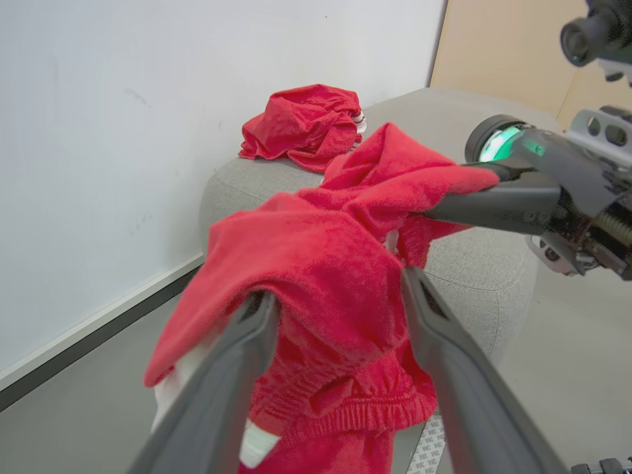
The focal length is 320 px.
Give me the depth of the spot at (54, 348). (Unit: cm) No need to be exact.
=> 58 cm
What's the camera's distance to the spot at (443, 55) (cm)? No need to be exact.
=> 155 cm
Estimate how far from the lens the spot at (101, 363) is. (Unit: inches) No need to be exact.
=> 25 in
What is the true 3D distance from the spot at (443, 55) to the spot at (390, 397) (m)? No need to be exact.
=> 1.80 m
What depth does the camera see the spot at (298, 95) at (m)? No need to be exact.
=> 0.54 m
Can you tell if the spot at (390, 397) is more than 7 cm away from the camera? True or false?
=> True
